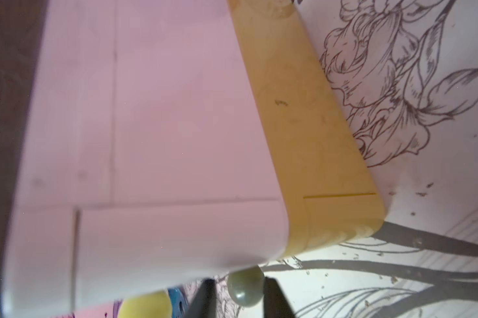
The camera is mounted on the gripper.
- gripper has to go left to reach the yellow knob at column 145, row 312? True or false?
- True
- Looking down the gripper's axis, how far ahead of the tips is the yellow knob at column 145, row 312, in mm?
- 12 millimeters
